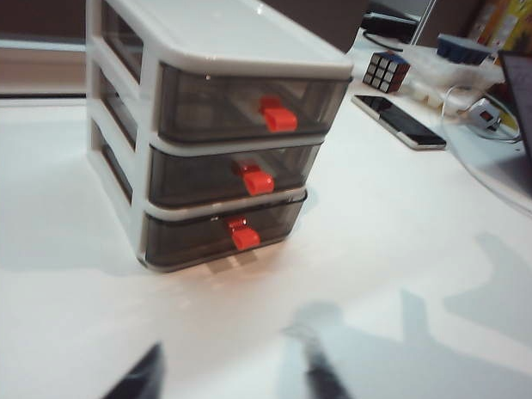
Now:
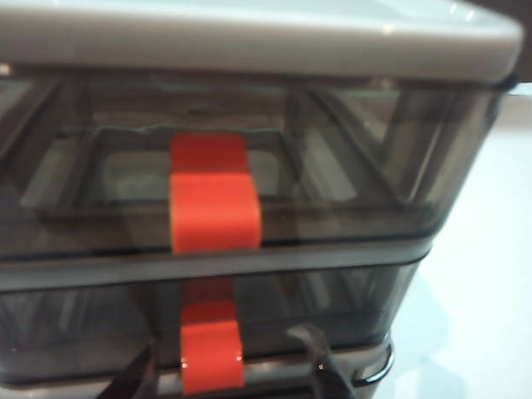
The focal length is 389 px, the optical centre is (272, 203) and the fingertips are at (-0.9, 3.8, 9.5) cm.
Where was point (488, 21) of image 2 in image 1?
[344, 59]
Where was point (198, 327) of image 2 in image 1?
[251, 172]
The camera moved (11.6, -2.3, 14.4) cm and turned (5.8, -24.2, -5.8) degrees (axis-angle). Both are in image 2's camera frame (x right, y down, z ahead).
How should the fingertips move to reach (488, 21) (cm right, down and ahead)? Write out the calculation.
Same point in image 1: (344, 59)
Lens distortion: small
With the camera's turn undone = (344, 59) rotated by (-5.8, 24.2, 5.8) degrees = (551, 97)
Parallax in y = 97 − 21 = 76 px
Pixels from centre = 97 − 203 = -106 px
Depth = (focal length × move down − pixels from centre × move ahead) / parallax = (389 × (-2.3) − (-106) × 14.4) / 76 = (-894.7 − (-1526.4)) / 76 = 631.7 / 76 = 8.3 cm
Right of the camera = (x − centre x) × depth / focal length = (488 − 272) × 8.3 / 389 = 4.6 cm
Down from the camera = (y − centre y) × depth / focal length = (21 − 203) × 8.3 / 389 = -3.9 cm
From the fingertips = (right, down, depth) − fingertips = (4.6, -3.9, 8.3) − (-0.9, 3.8, 9.5) = (5.5, -7.7, -1.2) cm
If I closed now, would that point be between the fingertips? no
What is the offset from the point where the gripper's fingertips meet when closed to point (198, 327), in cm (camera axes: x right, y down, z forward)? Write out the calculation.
Same point in image 1: (251, 172)
Lens distortion: small
With the camera's turn undone = (251, 172) rotated by (-5.8, 24.2, 5.8) degrees = (423, 218)
Parallax in x = 423 − 198 = 225 px
Pixels from centre = 423 − 272 = 151 px
Depth = (focal length × move right − pixels from centre × move ahead) / parallax = (389 × 11.6 − 151 × 14.4) / 225 = (4512.4 − 2174.4) / 225 = 2338 / 225 = 10.4 cm
Right of the camera = (x − centre x) × depth / focal length = (198 − 272) × 10.4 / 389 = -2.0 cm
Down from the camera = (y − centre y) × depth / focal length = (327 − 203) × 10.4 / 389 = 3.3 cm
From the fingertips = (right, down, depth) − fingertips = (-2.0, 3.3, 10.4) − (-0.9, 3.8, 9.5) = (-1.1, -0.5, 0.9) cm
If I closed now, would that point be between the fingertips? maybe
